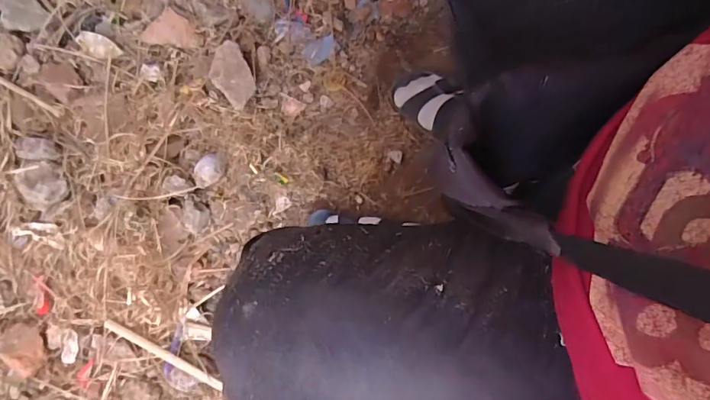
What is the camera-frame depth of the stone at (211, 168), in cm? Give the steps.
Opposite edges: (208, 153), (208, 186)
True span across the view ≈ 5.4 cm
Span in pixels = 186 − 153 = 33 px
Focal length ≈ 460 px
Depth = focal length × true span ÷ span in pixels = 460 × 5.4 ÷ 33 = 75.3 cm
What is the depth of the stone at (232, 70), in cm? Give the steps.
Opposite edges: (216, 47), (245, 105)
True span across the view ≈ 10.7 cm
Span in pixels = √((245 − 216)² + (105 − 47)²) = 65 px
Depth = focal length × true span ÷ span in pixels = 460 × 10.7 ÷ 65 = 75.7 cm
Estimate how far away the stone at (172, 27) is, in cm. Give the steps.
Opposite edges: (139, 37), (197, 37)
True span across the view ≈ 10.0 cm
Span in pixels = 197 − 139 = 58 px
Depth = focal length × true span ÷ span in pixels = 460 × 10.0 ÷ 58 = 79.3 cm
